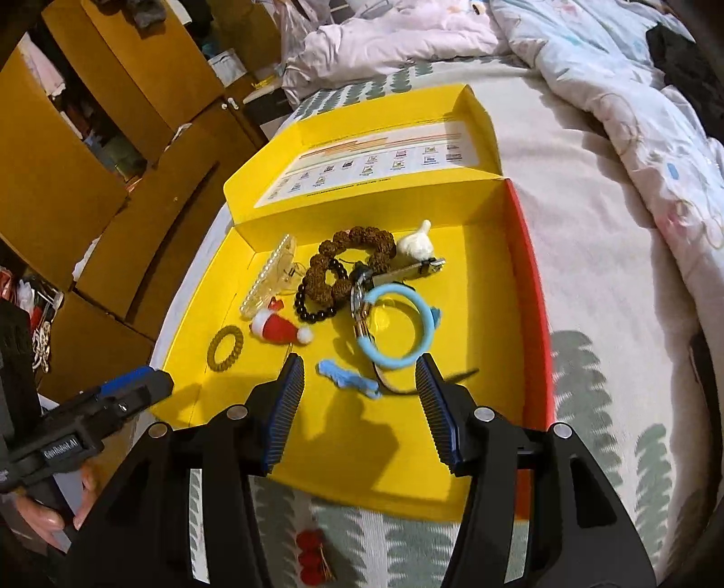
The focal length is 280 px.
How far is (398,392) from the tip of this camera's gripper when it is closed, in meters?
0.06

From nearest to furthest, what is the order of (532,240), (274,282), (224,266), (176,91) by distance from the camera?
(532,240), (274,282), (224,266), (176,91)

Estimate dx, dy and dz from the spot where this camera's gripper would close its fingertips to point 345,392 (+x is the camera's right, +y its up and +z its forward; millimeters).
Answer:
(-10, -41, 75)

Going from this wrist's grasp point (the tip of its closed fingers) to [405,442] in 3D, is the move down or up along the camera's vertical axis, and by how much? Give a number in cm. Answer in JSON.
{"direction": "down", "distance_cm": 6.5}

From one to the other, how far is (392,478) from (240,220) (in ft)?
1.08

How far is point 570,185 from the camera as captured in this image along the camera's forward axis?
9.05 inches

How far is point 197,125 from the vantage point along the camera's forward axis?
2.881 feet

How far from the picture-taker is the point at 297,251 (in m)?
0.33

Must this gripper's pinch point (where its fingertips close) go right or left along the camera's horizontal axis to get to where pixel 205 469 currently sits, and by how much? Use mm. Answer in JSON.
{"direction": "left", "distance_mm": 38}

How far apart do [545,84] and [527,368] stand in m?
0.59

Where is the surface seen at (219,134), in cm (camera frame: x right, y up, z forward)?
(-72.5, 82.3, 117.6)

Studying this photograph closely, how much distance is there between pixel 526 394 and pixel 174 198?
1.12 meters

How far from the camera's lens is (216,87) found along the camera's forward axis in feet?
3.46

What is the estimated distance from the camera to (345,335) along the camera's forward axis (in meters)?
0.23

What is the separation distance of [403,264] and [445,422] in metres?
0.18

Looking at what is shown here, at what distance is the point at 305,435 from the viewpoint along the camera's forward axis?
195 millimetres

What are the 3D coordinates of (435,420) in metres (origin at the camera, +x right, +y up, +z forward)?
(0.026, -0.044, 0.085)

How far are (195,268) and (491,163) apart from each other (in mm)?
456

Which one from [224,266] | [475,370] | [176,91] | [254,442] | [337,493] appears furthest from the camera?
[176,91]

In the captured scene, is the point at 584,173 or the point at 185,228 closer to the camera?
the point at 584,173

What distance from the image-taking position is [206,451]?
0.183 feet

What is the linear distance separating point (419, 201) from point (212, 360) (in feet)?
0.90

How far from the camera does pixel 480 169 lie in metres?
0.23

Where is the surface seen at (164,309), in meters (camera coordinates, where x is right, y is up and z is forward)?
(-0.721, -0.070, 0.869)

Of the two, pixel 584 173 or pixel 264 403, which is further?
pixel 584 173

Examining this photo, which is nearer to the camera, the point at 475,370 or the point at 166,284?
the point at 475,370

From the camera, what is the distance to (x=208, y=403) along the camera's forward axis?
0.815ft
